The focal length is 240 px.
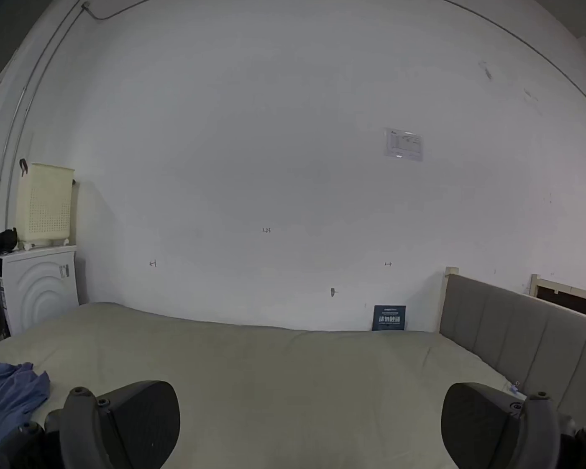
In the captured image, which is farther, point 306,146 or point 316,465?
point 306,146

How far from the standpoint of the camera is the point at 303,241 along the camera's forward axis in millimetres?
1144

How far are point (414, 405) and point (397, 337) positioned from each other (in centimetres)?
53.1

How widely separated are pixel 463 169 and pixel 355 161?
0.655m

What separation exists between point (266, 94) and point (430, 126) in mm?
916

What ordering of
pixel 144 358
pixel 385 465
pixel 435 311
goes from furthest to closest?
pixel 435 311, pixel 144 358, pixel 385 465

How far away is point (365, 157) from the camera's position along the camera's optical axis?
113.6 centimetres

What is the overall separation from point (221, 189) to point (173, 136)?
452 millimetres

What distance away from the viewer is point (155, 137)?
1.181 meters

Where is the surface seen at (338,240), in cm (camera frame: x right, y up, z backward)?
(22.0, -2.8, -113.7)

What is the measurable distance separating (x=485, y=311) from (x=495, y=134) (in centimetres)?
120.5

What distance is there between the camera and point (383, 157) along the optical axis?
3.714 ft

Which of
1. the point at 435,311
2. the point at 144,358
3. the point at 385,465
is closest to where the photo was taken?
the point at 385,465

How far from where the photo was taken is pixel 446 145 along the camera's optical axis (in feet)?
3.661

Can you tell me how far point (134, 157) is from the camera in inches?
46.84

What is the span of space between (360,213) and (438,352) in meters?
0.737

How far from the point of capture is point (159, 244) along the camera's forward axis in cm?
117.6

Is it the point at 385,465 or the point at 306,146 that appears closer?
the point at 385,465

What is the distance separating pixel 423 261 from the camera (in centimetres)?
111.3

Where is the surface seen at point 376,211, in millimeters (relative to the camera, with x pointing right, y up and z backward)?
(411, 121, -1130)

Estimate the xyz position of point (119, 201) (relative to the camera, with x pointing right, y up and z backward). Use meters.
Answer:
(-1.038, 0.230, -1.194)

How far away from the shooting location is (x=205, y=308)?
115.7 cm

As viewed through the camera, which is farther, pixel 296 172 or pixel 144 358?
pixel 296 172
